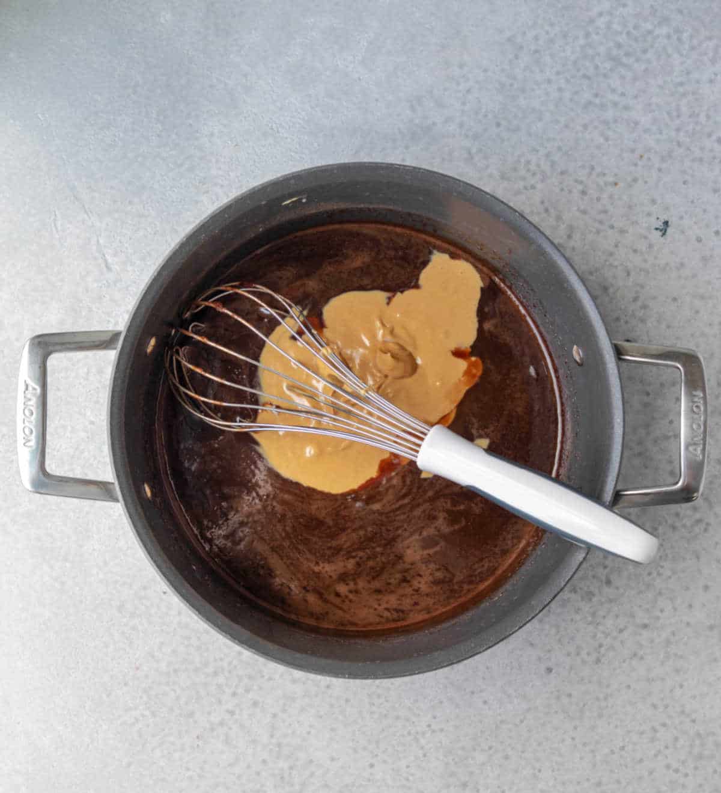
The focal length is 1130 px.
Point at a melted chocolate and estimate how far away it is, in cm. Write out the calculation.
Position in the image: (393, 512)
Opposite edges: (307, 623), (450, 246)
Size in the image = sqrt((450 - 307)^2 + (623 - 246)^2) = 403 px
Real size: about 22.6 cm
Depth = focal length * real size / size in the image = 1130 * 22.6 / 403 = 63.4 cm
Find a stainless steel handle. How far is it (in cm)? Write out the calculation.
Position in the image: (39, 408)
Opposite edges: (51, 494), (52, 333)
Size in the image = sqrt((52 - 51)^2 + (494 - 333)^2) = 161 px
Real size: about 8.1 cm
Depth = focal length * real size / size in the image = 1130 * 8.1 / 161 = 56.9 cm
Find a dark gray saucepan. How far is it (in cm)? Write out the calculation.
Position in the image: (408, 210)
Opposite edges: (18, 419), (703, 386)
Size in the image = sqrt((703 - 18)^2 + (419 - 386)^2) = 686 px
Real size: about 36.2 cm
Depth = focal length * real size / size in the image = 1130 * 36.2 / 686 = 59.6 cm
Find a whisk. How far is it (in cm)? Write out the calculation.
Position in the image: (368, 421)
Opposite edges: (178, 330), (653, 552)
Size in the image = sqrt((653 - 178)^2 + (552 - 330)^2) = 524 px
Real size: about 27.3 cm
Depth = focal length * real size / size in the image = 1130 * 27.3 / 524 = 58.9 cm
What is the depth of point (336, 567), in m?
0.634
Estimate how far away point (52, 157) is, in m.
0.659
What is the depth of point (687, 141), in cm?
65.0
